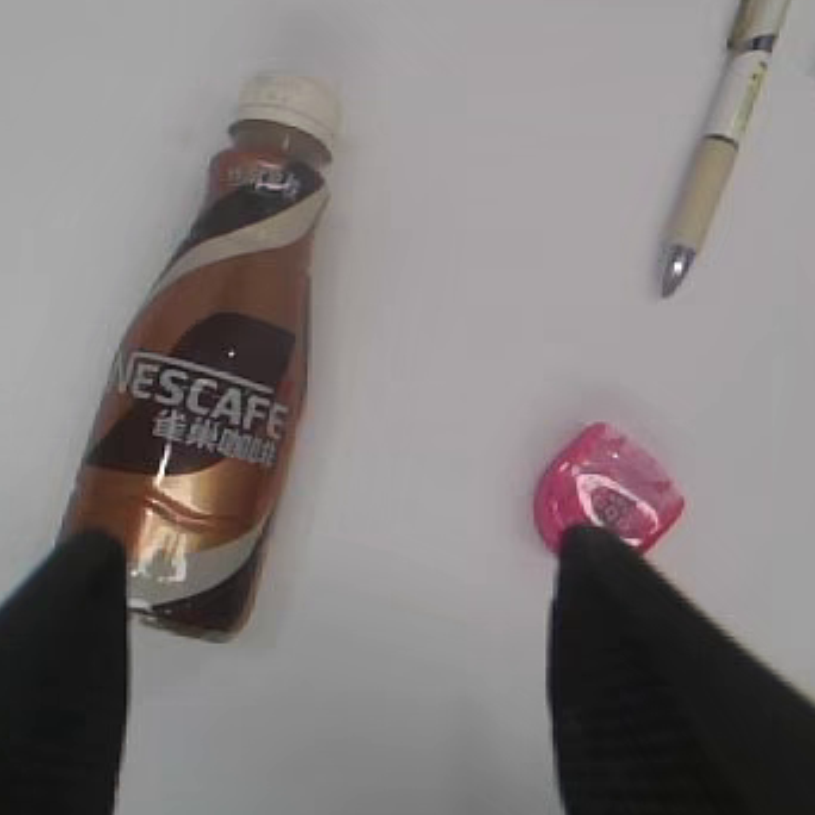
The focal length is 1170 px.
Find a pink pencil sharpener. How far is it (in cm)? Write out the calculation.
Pixel: (613, 494)
Edges: (555, 458), (646, 549)
Size in the image = √((646 − 555)² + (549 − 458)²) = 129 px
True size ≈ 3.6 cm
Distance = focal length × true size ÷ size in the image = 1170 × 3.6 ÷ 129 = 32.7 cm
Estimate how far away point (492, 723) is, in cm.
34.9
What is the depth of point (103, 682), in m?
0.108
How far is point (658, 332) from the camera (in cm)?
37.4
